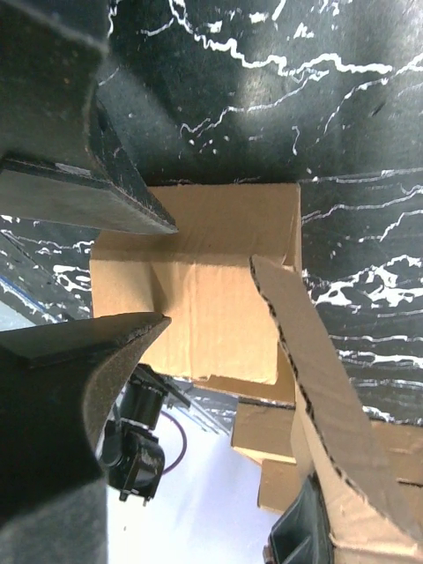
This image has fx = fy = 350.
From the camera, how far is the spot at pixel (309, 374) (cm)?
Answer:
About 9 cm
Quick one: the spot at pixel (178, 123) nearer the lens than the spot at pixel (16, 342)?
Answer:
No
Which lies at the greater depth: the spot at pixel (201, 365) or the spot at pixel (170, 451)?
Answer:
The spot at pixel (170, 451)
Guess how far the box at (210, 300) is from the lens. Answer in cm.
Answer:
About 14 cm
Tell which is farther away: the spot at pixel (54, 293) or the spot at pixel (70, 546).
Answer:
The spot at pixel (54, 293)
